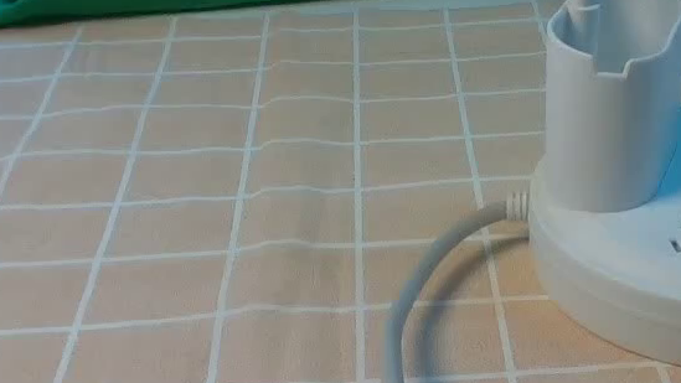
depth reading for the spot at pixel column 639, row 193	362 millimeters
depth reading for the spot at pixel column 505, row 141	478 millimeters
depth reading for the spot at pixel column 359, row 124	502 millimeters
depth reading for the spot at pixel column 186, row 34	605 millimeters
